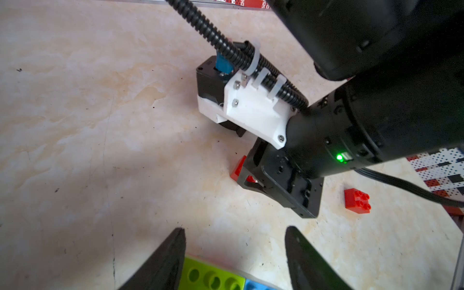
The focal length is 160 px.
[request] My fingers vs the lime block at (213,276): how far apart, left to right? (Unit: millimeters)
[reply] 15 mm to the left
[request] As the gripper's camera sees it, which way, up or down, to aim at the lime block at (213,276)?
[reply] down
